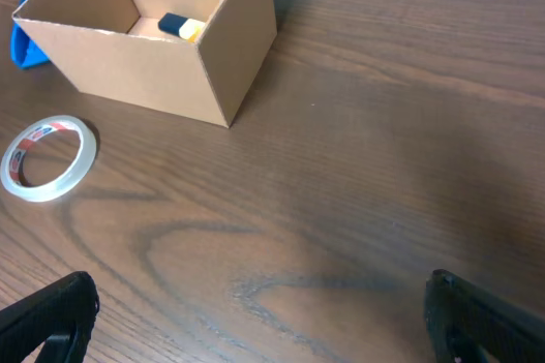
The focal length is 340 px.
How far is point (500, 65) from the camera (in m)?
0.305
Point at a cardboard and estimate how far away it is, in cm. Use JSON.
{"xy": [128, 63], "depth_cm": 28.4}
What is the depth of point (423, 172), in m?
0.269
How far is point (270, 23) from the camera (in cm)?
34.4
